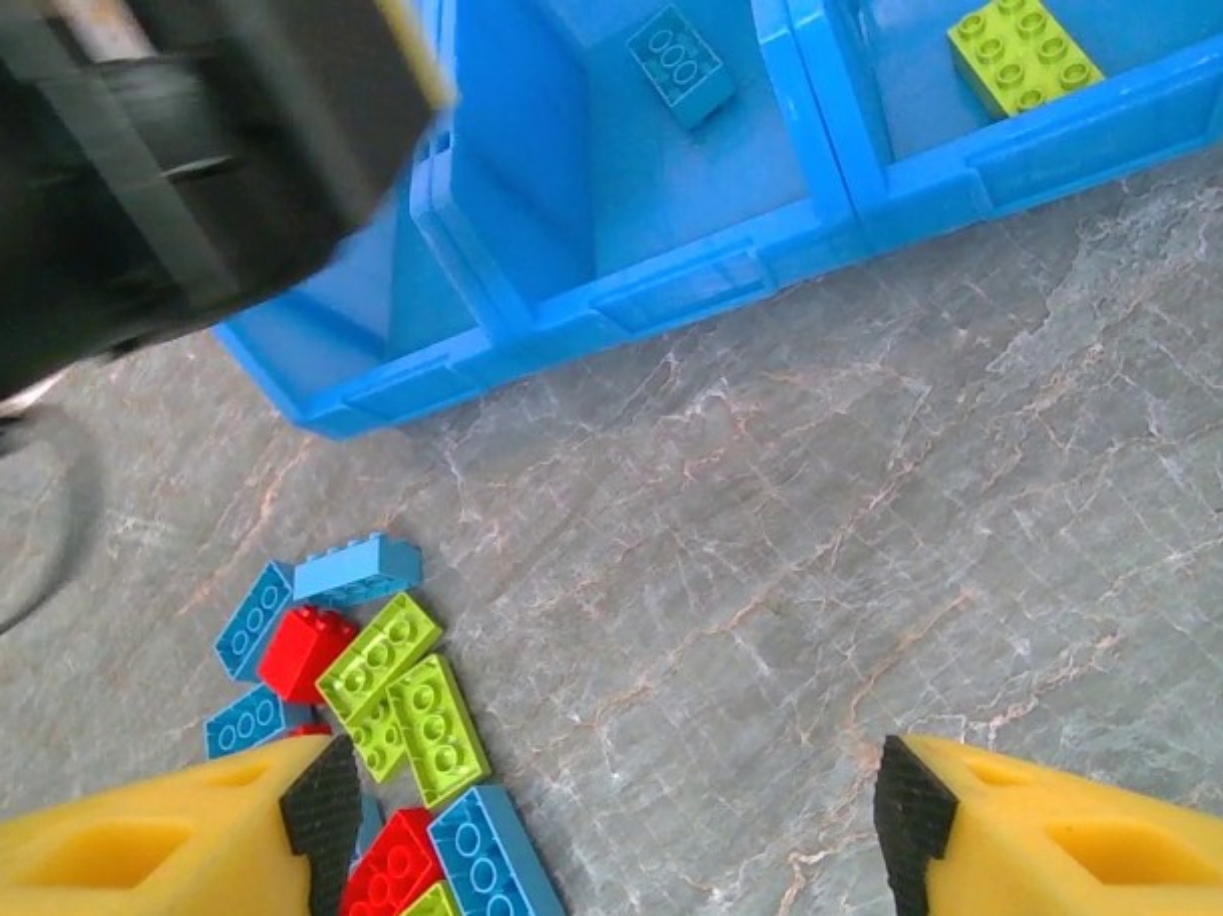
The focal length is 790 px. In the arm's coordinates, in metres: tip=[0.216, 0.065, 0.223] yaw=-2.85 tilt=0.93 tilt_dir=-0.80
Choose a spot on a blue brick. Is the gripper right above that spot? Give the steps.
Blue brick: at (509, 902)
Going straight down, the gripper lands at: (949, 759)
Gap right in the picture ≈ -0.168 m
Gap up in the picture ≈ -0.054 m
Picture right, in the arm's axes = (cos(yaw), sin(yaw)) = (cos(-2.85), sin(-2.85)) = (-0.958, -0.287)
Picture up, in the arm's axes = (-sin(yaw), cos(yaw)) = (0.287, -0.958)
Move = gap right × picture right + gap up × picture up = -0.168 × (-0.958, -0.287) + (-0.054) × (0.287, -0.958) = (0.145, 0.100) m
Target = tip + move = (0.216, 0.065) + (0.145, 0.100) = (0.361, 0.165) m
Length of the move = √(0.145² + 0.100²) = 0.176 m
Lined up (within 0.02 m)? 0.176 ≥ 0.02, so no
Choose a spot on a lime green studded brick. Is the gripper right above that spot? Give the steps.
Lime green studded brick: at (1021, 61)
Going straight down, the gripper lands at: (949, 759)
Gap right in the picture ≈ 0.064 m
Gap up in the picture ≈ 0.255 m
Picture right, in the arm's axes = (cos(yaw), sin(yaw)) = (cos(-2.85), sin(-2.85)) = (-0.958, -0.287)
Picture up, in the arm's axes = (-sin(yaw), cos(yaw)) = (0.287, -0.958)
Move = gap right × picture right + gap up × picture up = 0.064 × (-0.958, -0.287) + 0.255 × (0.287, -0.958) = (0.012, -0.263) m
Target = tip + move = (0.216, 0.065) + (0.012, -0.263) = (0.228, -0.198) m
Length of the move = √(0.012² + (-0.263)²) = 0.263 m
Lined up (within 0.02 m)? 0.263 ≥ 0.02, so no
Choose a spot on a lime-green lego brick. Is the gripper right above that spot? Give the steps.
Lime-green lego brick: at (446, 752)
Going straight down, the gripper lands at: (949, 759)
Gap right in the picture ≈ -0.217 m
Gap up in the picture ≈ 0.003 m
Picture right, in the arm's axes = (cos(yaw), sin(yaw)) = (cos(-2.85), sin(-2.85)) = (-0.958, -0.287)
Picture up, in the arm's axes = (-sin(yaw), cos(yaw)) = (0.287, -0.958)
Move = gap right × picture right + gap up × picture up = -0.217 × (-0.958, -0.287) + 0.003 × (0.287, -0.958) = (0.209, 0.059) m
Target = tip + move = (0.216, 0.065) + (0.209, 0.059) = (0.425, 0.124) m
Length of the move = √(0.209² + 0.059²) = 0.217 m
Lined up (within 0.02 m)? 0.217 ≥ 0.02, so no
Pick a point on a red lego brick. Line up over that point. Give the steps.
Red lego brick: at (312, 637)
Going straight down, the gripper lands at: (949, 759)
Gap right in the picture ≈ -0.294 m
Gap up in the picture ≈ 0.058 m
Picture right, in the arm's axes = (cos(yaw), sin(yaw)) = (cos(-2.85), sin(-2.85)) = (-0.958, -0.287)
Picture up, in the arm's axes = (-sin(yaw), cos(yaw)) = (0.287, -0.958)
Move = gap right × picture right + gap up × picture up = -0.294 × (-0.958, -0.287) + 0.058 × (0.287, -0.958) = (0.298, 0.029) m
Target = tip + move = (0.216, 0.065) + (0.298, 0.029) = (0.514, 0.094) m
Length of the move = √(0.298² + 0.029²) = 0.299 m
Lined up to begin with (within 0.02 m)? 0.299 ≥ 0.02, so no
